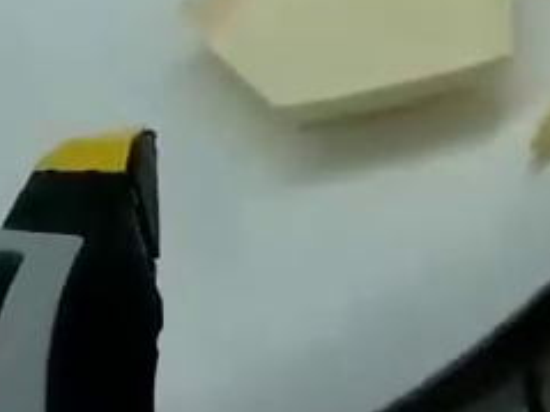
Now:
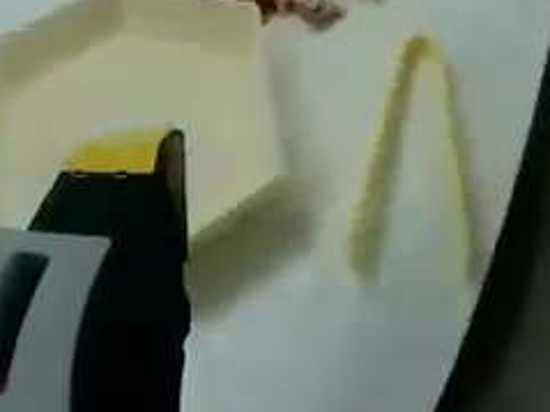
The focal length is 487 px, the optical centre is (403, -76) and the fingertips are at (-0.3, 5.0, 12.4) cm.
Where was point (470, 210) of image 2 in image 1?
out of view
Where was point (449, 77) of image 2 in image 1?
out of view
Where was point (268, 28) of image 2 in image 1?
out of view
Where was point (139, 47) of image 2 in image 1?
out of view
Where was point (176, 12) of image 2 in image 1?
out of view
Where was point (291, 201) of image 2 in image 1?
[498, 95]
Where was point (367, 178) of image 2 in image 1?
out of view
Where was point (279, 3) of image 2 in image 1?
out of view
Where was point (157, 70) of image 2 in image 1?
out of view
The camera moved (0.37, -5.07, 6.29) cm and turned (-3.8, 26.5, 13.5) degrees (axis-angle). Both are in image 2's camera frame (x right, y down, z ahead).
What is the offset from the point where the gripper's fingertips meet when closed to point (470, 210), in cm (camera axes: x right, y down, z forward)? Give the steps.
Same point in image 1: out of view, so can't triangulate
Depth by eye: about 19.0 cm
Right of the camera: about 3.0 cm
Down from the camera: about 12.8 cm
Offset = (right, down, depth) - fingertips = (3.0, 12.8, 19.0) - (-0.3, 5.0, 12.4) = (3.3, 7.8, 6.6) cm
Between the fingers? no
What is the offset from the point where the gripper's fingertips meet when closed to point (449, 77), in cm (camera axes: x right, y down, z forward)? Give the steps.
Same point in image 1: out of view, so can't triangulate
Depth by eye: about 26.5 cm
Right of the camera: about 2.6 cm
Down from the camera: about 8.6 cm
Offset = (right, down, depth) - fingertips = (2.6, 8.6, 26.5) - (-0.3, 5.0, 12.4) = (2.9, 3.6, 14.1) cm
Between the fingers? no
